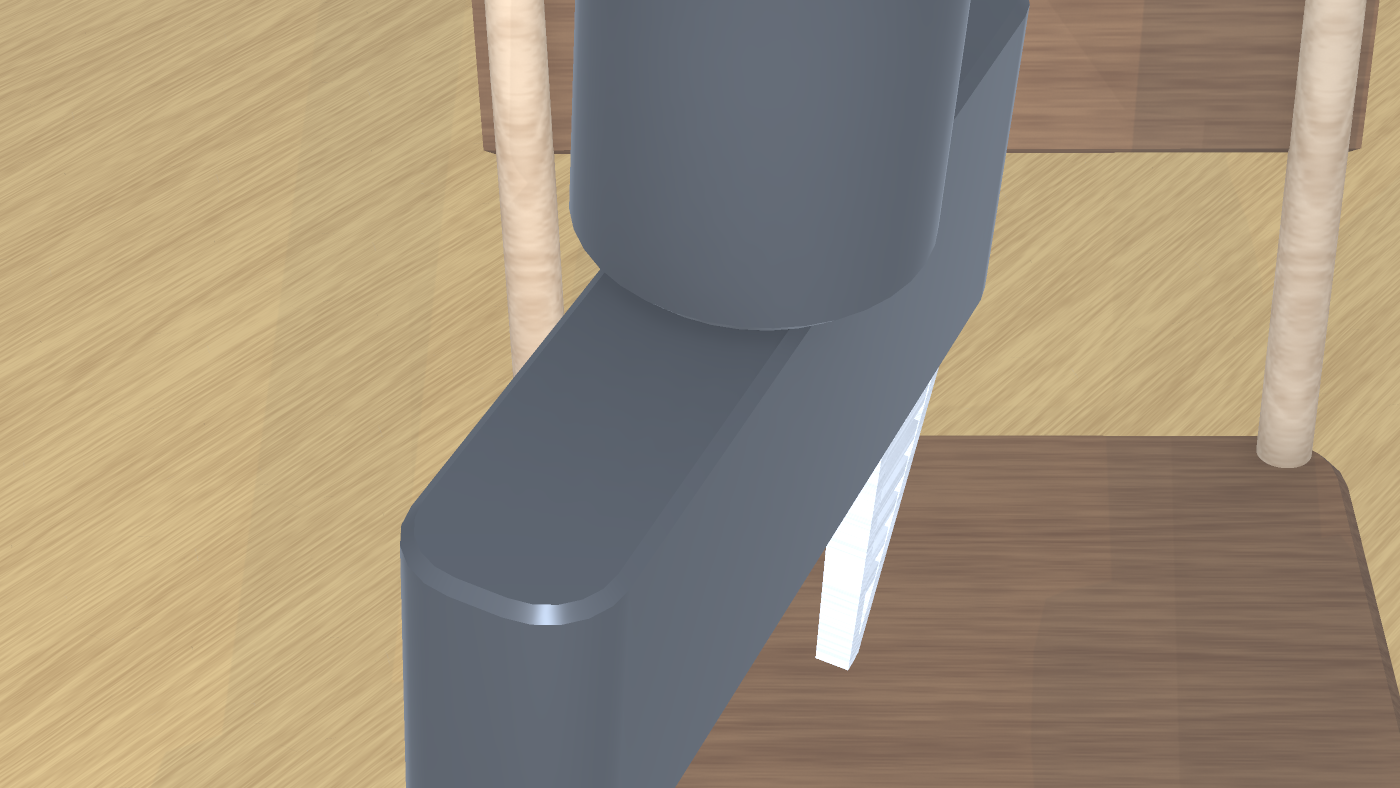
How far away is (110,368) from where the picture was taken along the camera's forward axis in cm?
237.2

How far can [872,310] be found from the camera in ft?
1.226

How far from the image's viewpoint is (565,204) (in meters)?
2.572

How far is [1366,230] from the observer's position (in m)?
2.501

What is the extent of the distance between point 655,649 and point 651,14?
0.241 ft

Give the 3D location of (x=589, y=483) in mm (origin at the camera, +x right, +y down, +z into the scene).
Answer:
(-13, 10, 323)

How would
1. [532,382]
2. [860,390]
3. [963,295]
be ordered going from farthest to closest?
[963,295] → [860,390] → [532,382]

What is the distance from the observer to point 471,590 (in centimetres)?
31.0

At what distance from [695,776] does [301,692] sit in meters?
0.810

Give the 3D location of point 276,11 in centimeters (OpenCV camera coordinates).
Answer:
(-43.2, -39.1, 290.1)

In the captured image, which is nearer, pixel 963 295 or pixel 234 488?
pixel 963 295

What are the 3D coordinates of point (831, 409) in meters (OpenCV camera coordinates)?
(0.017, 0.002, 0.371)

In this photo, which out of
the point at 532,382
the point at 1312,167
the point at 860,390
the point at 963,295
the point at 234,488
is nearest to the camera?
the point at 532,382

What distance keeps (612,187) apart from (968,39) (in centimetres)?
7.7

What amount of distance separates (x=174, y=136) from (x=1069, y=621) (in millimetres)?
1543

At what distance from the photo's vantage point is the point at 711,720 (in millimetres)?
366

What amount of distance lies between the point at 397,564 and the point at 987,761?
37.18 inches

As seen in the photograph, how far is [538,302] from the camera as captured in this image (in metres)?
1.406

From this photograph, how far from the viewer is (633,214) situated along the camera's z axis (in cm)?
33.6

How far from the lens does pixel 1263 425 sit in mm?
1442

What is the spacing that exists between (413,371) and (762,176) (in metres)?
2.047

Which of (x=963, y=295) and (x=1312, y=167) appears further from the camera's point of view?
(x=1312, y=167)

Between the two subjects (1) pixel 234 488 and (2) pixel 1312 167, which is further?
(1) pixel 234 488
